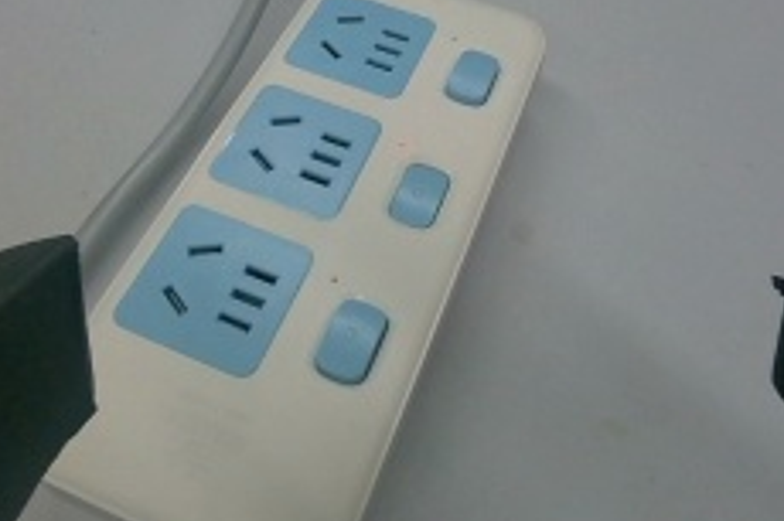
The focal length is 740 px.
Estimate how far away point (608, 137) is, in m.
0.231
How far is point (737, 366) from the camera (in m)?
0.192
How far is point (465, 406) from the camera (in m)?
0.182
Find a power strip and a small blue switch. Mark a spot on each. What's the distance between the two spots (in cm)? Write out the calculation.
Power strip: at (264, 314), depth ≈ 16.1 cm
Small blue switch: at (349, 345), depth ≈ 15.7 cm
Gap across the image ≈ 1.9 cm
Depth gap = 16.1 - 15.7 = 0.4 cm
Total distance = √(gap across the image² + depth gap²) = √(1.9² + 0.4²) = 1.9 cm
